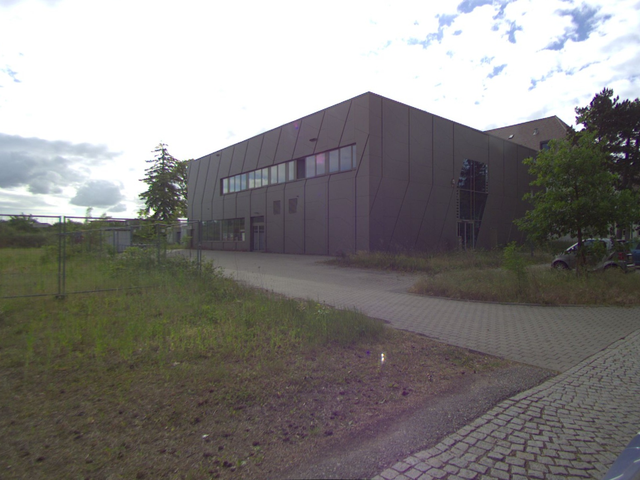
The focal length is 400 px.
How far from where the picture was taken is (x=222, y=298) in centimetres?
915

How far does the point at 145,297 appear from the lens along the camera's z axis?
28.6ft

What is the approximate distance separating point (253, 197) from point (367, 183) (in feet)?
45.9

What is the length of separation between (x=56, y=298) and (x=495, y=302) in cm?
1015

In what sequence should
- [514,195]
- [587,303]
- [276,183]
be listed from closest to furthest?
[587,303], [276,183], [514,195]

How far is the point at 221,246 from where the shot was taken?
39828 millimetres

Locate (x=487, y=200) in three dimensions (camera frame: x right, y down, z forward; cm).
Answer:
(1419, -321, 3327)

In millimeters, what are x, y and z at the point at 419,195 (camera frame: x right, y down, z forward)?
(6876, -2960, 27362)

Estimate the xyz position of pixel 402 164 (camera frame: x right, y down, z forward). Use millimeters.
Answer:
(5480, -4845, 26225)

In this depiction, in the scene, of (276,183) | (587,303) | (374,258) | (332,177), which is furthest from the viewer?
(276,183)

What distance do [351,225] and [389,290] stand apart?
15.0m

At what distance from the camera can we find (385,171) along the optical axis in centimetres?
2514

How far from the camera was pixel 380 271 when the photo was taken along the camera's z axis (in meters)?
15.8

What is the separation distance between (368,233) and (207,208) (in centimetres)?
2419

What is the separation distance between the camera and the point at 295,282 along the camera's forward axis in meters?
12.7

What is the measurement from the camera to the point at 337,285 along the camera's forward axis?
11.9 m

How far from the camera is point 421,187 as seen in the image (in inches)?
1082

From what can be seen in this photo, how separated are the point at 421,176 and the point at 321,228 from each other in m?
7.79

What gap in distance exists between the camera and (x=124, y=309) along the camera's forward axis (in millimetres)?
8105

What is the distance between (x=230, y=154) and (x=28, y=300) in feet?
103

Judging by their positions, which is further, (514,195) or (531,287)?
(514,195)

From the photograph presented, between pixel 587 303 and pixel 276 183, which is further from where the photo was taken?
pixel 276 183
